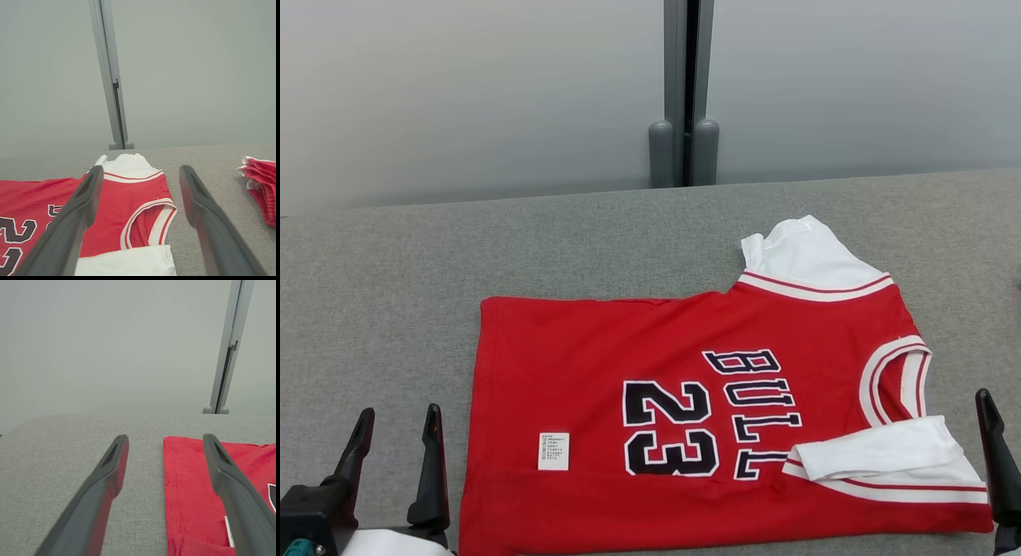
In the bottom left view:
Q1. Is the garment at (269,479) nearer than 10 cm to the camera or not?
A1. no

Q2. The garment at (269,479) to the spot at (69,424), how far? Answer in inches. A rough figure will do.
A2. approx 16 in

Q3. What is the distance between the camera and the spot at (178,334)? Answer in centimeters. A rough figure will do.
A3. About 67 cm.

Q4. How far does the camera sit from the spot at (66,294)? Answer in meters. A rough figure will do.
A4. Approximately 0.66 m.

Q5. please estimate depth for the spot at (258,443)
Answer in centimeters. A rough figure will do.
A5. Approximately 33 cm.

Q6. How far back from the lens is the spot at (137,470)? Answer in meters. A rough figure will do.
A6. I'd say 0.29 m.

